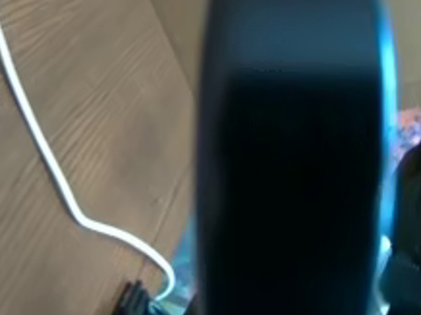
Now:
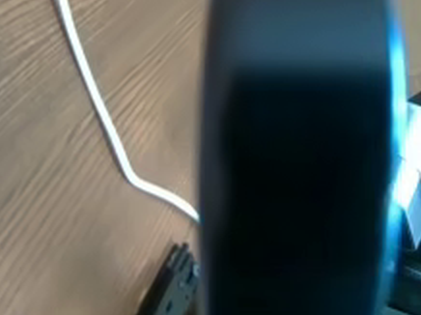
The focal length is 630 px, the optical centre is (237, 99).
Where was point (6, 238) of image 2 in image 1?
out of view
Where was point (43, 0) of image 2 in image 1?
out of view
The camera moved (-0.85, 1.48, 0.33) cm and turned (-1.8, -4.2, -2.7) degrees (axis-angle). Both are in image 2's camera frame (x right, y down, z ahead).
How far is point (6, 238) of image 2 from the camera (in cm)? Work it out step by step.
Match in image 1: out of view, so can't triangulate
Depth by eye ~ 52.7 cm
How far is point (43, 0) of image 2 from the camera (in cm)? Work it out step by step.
Match in image 1: out of view, so can't triangulate
Depth by eye ~ 63.0 cm
